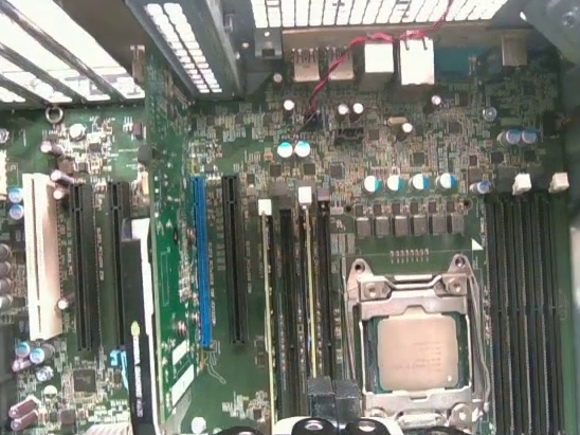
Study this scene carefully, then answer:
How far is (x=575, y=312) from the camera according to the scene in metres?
0.224

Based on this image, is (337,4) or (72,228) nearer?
(337,4)

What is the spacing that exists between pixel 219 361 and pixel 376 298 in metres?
0.092

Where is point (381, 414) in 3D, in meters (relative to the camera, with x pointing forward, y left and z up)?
(0.218, -0.049, -0.106)

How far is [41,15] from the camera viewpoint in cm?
14.8

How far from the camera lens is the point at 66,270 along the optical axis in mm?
229

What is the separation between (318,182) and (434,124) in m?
0.073

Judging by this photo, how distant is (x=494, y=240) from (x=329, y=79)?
0.410ft

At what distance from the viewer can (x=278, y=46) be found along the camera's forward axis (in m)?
0.207

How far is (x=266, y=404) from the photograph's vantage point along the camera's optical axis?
0.743ft

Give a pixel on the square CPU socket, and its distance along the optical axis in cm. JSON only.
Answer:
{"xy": [418, 351], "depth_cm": 22.0}

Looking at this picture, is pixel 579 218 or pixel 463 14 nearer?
pixel 463 14

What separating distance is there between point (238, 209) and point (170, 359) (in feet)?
0.287

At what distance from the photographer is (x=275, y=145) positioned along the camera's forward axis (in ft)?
0.768

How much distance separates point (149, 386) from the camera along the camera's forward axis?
0.160m

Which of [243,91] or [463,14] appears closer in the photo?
[463,14]

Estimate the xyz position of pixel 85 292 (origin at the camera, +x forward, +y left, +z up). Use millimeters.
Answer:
(227, 110, -41)

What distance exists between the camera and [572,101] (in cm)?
22.2
